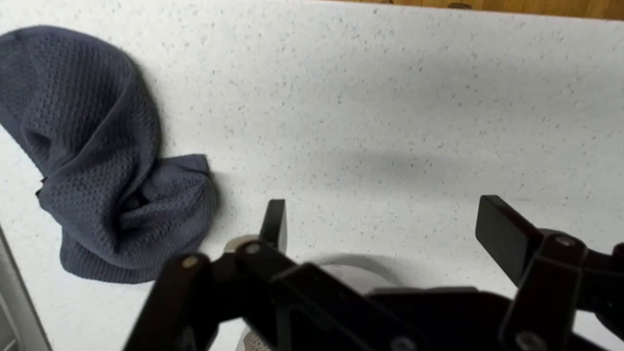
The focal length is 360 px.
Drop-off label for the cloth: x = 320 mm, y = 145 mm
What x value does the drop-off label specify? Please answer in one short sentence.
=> The drop-off label specifies an x value of 320 mm.
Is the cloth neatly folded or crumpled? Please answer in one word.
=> Crumpled
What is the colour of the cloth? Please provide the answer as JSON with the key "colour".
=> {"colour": "dark grey"}
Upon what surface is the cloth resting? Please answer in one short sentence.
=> The cloth is resting on a speckled countertop.
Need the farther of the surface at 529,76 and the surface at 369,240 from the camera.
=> The surface at 369,240.
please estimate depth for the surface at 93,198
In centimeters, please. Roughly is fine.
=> 29 centimetres.
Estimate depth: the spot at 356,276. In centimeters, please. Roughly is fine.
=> 33 centimetres.
